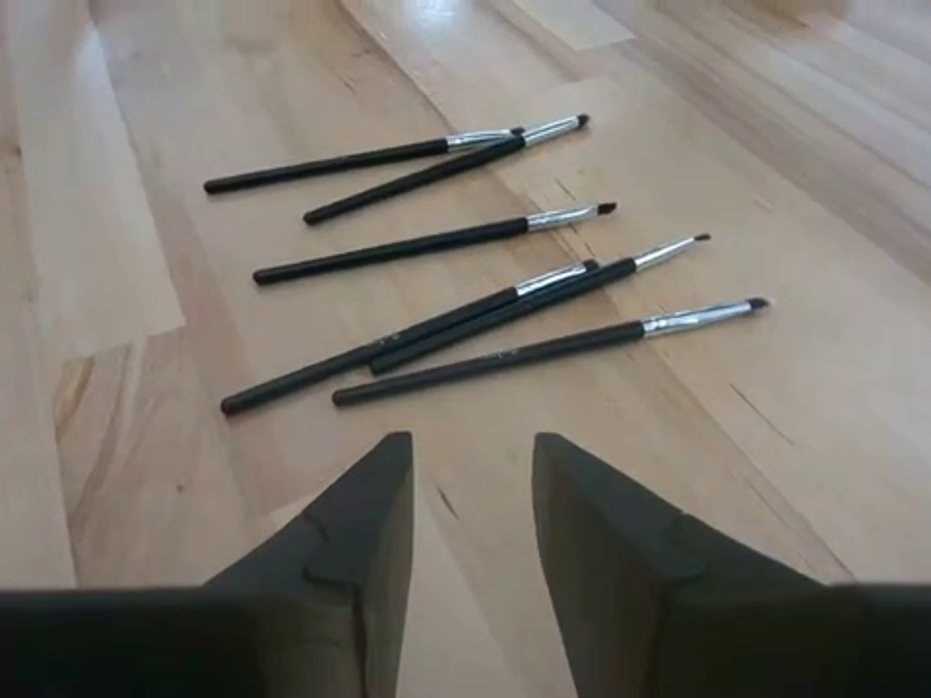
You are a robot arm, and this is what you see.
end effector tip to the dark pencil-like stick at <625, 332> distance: 12.1 centimetres.
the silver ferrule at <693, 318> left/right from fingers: Right 8.5 centimetres.
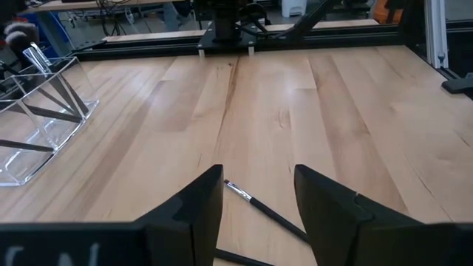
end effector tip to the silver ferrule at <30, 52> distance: 41.5 centimetres.
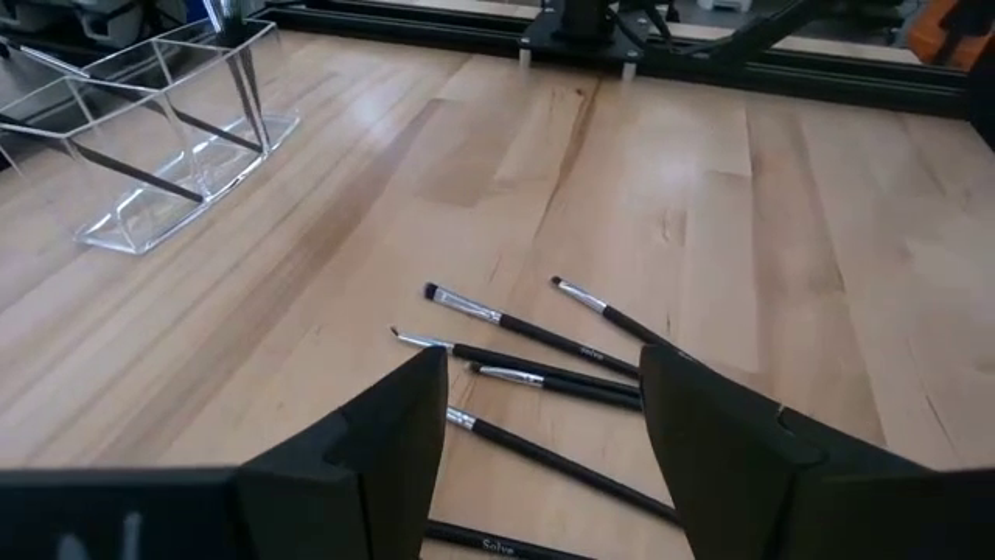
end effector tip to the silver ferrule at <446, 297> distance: 16.8 centimetres.
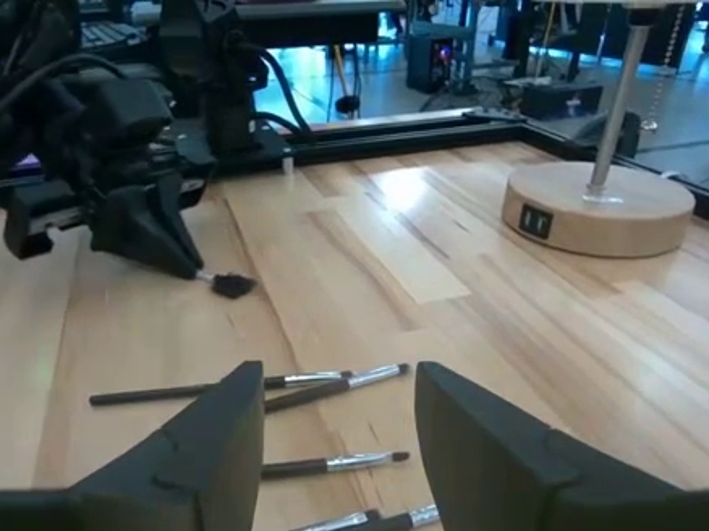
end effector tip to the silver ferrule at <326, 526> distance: 12.9 centimetres.
